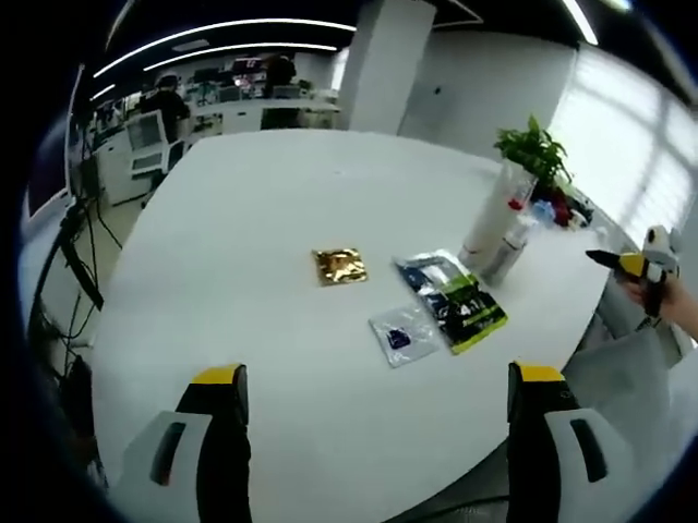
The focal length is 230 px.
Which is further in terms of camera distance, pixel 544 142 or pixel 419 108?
pixel 419 108

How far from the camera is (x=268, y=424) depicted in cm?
14.9

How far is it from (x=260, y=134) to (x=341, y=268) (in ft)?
2.657

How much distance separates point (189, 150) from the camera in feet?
1.815

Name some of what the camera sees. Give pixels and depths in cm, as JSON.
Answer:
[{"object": "round white bench", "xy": [272, 207], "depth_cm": 36.9}]

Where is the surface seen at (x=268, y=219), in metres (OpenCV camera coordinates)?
(-0.167, -0.079, 0.343)

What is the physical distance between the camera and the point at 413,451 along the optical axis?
0.507ft

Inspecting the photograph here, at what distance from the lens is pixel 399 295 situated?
286mm

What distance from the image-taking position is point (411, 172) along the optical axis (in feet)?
2.149

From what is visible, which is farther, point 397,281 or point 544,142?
point 544,142

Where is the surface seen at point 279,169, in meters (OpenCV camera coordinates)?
(-0.225, -0.241, 0.496)

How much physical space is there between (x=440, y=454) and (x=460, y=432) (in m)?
0.033

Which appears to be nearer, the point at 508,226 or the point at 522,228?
the point at 522,228

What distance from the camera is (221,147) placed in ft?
1.930

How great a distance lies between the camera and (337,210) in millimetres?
399

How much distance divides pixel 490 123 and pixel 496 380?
2.827 meters

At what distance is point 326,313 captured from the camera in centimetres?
24.6

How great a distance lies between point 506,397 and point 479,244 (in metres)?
0.222
